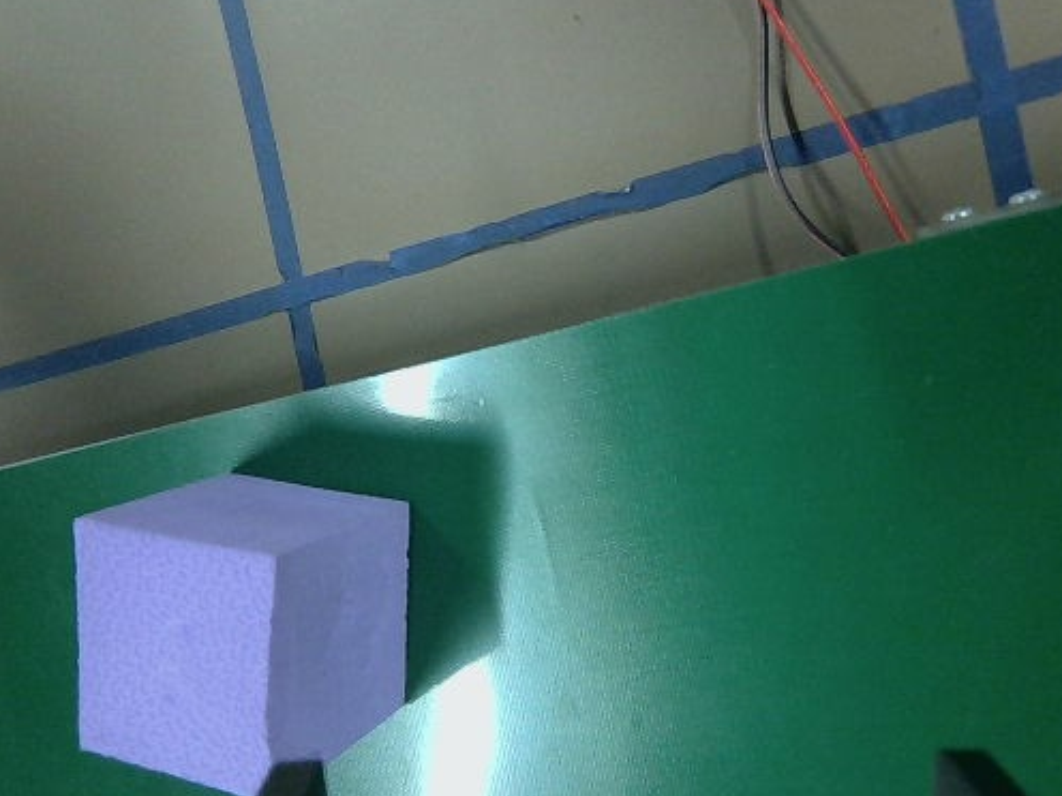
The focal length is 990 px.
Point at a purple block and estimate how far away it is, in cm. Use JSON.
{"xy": [234, 636], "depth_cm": 23.1}
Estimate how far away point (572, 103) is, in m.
0.318
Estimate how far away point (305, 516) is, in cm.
25.7
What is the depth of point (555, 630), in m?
0.259
